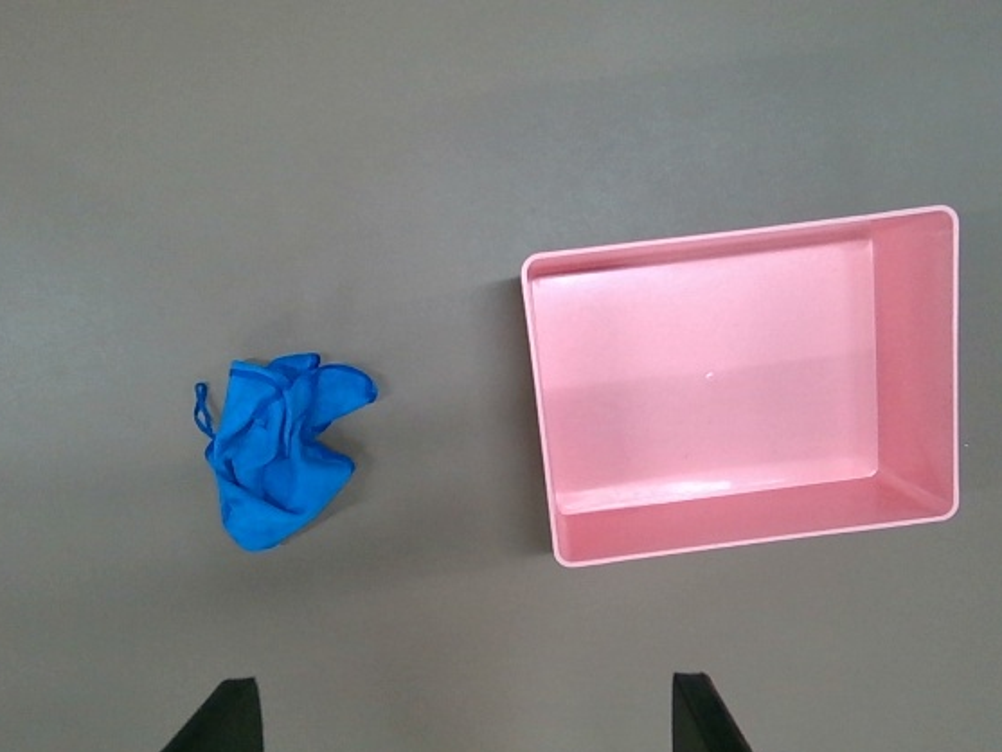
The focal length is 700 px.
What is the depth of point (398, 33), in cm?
56.4
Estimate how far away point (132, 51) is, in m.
0.56
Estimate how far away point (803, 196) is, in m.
0.59
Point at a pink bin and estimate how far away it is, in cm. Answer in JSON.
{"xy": [747, 385], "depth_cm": 61.6}
